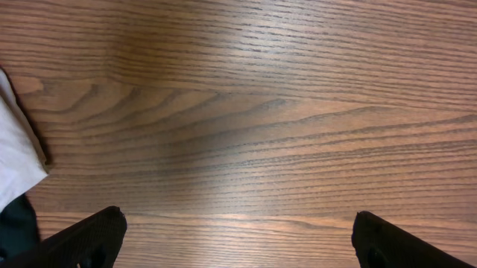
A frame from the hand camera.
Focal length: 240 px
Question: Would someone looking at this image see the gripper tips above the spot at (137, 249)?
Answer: yes

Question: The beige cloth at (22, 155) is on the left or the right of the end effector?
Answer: left

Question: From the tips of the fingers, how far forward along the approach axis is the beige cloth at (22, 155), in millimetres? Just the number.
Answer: 82

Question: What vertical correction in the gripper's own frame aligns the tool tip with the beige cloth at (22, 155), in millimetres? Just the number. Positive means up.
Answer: -21

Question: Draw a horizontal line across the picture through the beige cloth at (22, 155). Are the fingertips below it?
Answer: yes

